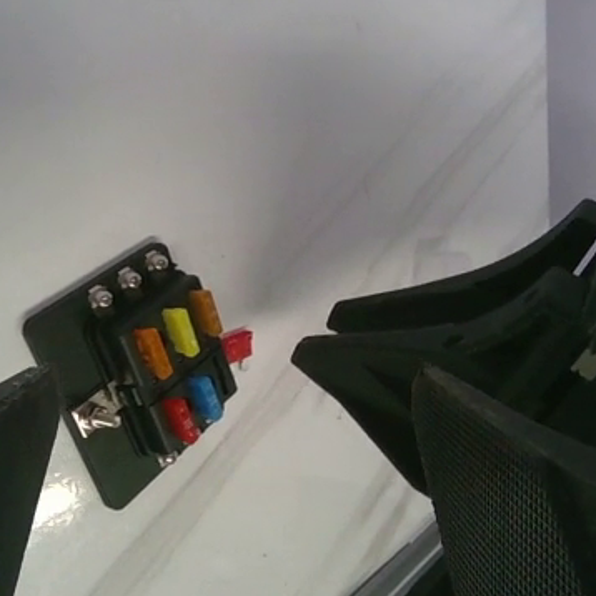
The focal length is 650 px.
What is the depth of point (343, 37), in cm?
35.9
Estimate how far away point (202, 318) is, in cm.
25.0
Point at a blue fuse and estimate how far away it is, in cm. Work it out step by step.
Position in the image: (207, 402)
Endpoints: (195, 377), (214, 420)
Apparent span = sqrt((214 - 195)^2 + (420 - 377)^2) = 47 px
Actual span: about 1.9 cm
Distance = focal length * actual span / apparent span = 650 * 1.9 / 47 = 26.3 cm
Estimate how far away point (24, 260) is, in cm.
22.1
